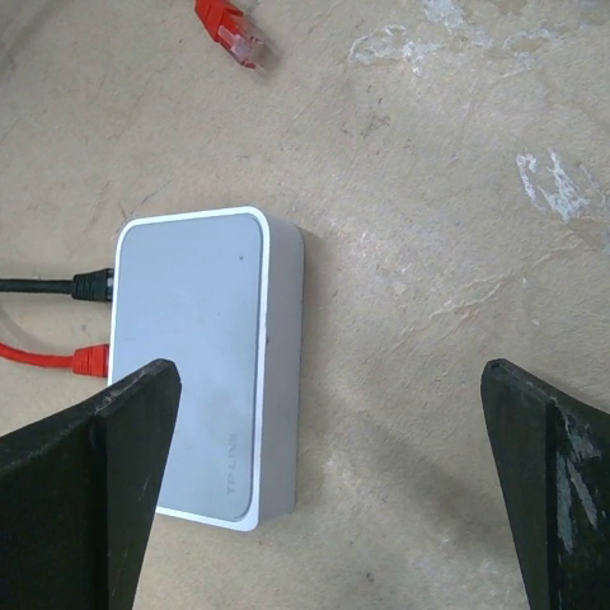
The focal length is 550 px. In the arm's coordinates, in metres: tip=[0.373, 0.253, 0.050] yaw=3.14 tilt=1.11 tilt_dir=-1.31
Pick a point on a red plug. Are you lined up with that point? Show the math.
Red plug: pixel (229, 31)
Spot straight below the gripper: (377, 415)
Error right in the image ≈ -0.045 m
Error up in the image ≈ 0.140 m
Image right, in the arm's axes = (cos(yaw), sin(yaw)) = (cos(3.14), sin(3.14)) = (-1.000, 0.002)
Image up, in the arm's axes = (-sin(yaw), cos(yaw)) = (-0.002, -1.000)
Move = error right × image right + error up × image up = -0.045 × (-1.000, 0.002) + 0.140 × (-0.002, -1.000) = (0.045, -0.140) m
New position = tip + move = (0.373, 0.253) + (0.045, -0.140) = (0.418, 0.113) m
Distance to move = √(0.045² + (-0.140)²) = 0.147 m
Lined up (within 0.02 m)? 0.147 ≥ 0.02, so no
